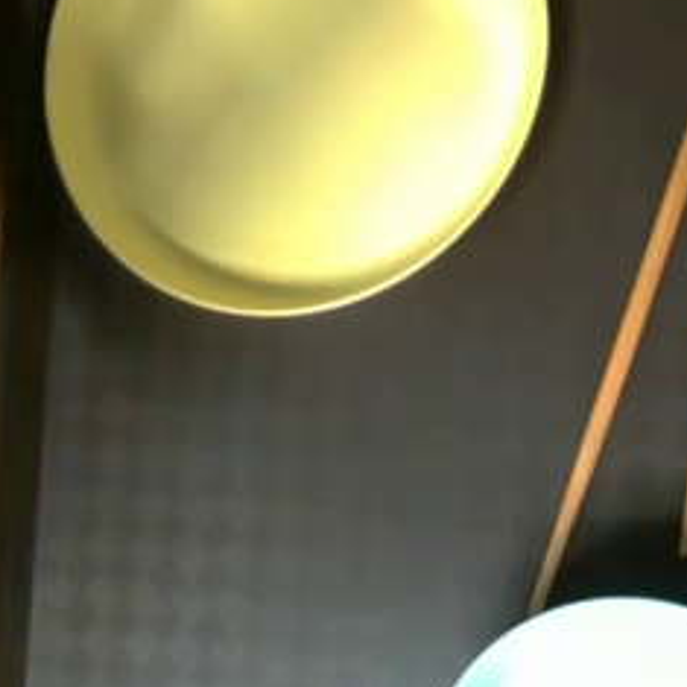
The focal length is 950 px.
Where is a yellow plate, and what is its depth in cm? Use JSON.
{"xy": [293, 71], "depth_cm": 34.8}
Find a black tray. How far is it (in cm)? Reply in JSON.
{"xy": [282, 489], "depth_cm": 34.4}
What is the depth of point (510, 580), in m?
0.326
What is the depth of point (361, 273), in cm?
33.7
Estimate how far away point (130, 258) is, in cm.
33.9
